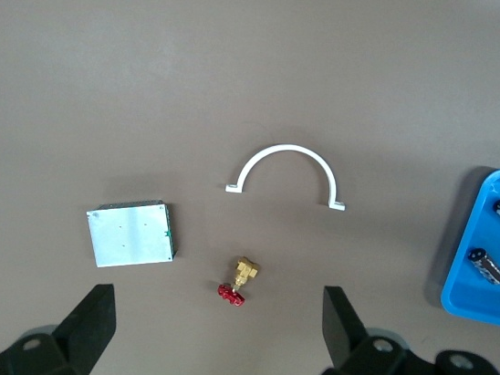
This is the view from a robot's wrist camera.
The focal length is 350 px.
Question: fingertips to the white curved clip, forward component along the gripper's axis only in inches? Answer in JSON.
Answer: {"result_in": 16.3}

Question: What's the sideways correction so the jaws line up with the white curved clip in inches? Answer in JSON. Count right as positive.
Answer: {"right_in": 6.5}

